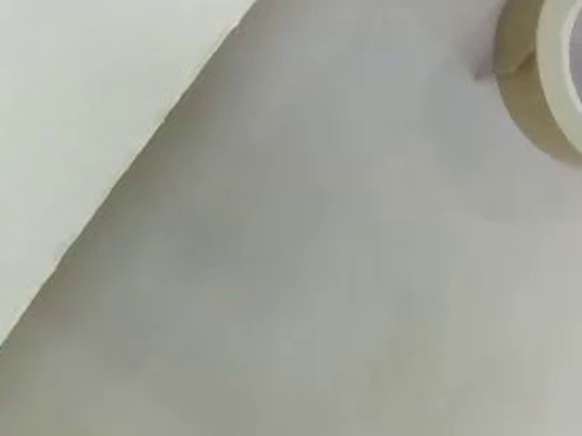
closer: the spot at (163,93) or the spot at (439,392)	The spot at (163,93).
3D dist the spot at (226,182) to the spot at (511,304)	0.163 m.
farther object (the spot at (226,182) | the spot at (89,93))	The spot at (226,182).
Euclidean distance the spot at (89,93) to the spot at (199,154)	0.104 m.
